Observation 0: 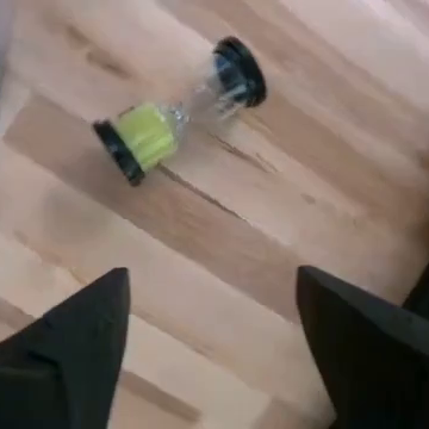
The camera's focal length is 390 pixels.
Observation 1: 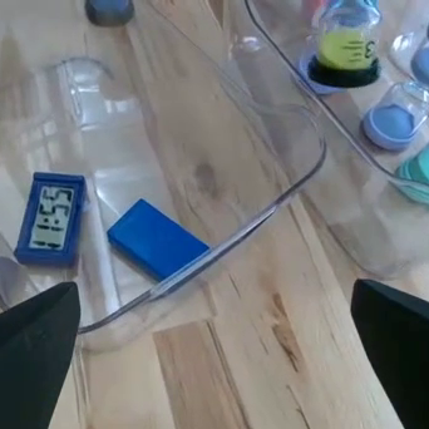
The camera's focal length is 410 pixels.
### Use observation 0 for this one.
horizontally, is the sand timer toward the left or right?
Left.

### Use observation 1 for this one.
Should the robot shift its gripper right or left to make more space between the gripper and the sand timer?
Left.

